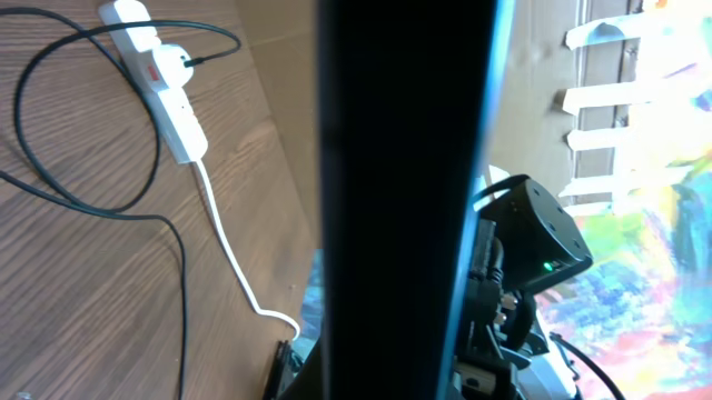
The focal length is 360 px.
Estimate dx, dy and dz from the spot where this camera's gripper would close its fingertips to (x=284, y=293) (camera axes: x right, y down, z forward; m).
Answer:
(-0.158, 0.170, 0.695)

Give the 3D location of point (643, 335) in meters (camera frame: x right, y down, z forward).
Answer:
(1.003, 0.470, 1.252)

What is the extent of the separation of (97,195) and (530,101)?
89.0 centimetres

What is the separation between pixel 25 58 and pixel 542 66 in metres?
0.915

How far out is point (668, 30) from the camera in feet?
2.616

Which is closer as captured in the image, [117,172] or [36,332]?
[36,332]

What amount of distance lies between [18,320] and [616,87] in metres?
1.116

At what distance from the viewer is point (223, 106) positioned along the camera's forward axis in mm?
665

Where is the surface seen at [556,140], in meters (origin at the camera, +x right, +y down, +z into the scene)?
(0.512, -0.155, 0.921)

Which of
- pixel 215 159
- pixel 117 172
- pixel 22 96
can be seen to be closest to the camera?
pixel 22 96

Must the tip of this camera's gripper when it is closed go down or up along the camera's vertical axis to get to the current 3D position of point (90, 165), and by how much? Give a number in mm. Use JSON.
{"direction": "up", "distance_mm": 70}

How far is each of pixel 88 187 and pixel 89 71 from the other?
0.422 ft

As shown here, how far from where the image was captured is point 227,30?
73.4 centimetres

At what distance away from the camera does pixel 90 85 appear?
382 mm

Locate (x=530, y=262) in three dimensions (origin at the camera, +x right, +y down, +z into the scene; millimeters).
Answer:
(103, 37, 214)

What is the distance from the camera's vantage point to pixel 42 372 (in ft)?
0.949

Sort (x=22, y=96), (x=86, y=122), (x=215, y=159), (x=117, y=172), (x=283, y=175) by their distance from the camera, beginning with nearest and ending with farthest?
1. (x=22, y=96)
2. (x=86, y=122)
3. (x=117, y=172)
4. (x=215, y=159)
5. (x=283, y=175)

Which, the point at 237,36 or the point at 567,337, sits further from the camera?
the point at 567,337

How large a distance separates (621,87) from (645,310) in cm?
80.1

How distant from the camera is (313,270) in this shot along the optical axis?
3.340 ft

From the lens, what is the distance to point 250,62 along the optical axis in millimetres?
835

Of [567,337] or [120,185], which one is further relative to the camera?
[567,337]

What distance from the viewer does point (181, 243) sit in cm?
48.4

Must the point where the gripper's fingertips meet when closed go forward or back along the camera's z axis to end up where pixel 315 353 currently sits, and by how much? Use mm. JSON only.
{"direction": "back", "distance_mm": 28}

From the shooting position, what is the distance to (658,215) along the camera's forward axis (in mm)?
1021

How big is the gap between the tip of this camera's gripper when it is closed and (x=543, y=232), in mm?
153

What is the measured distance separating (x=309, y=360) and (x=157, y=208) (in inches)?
17.89
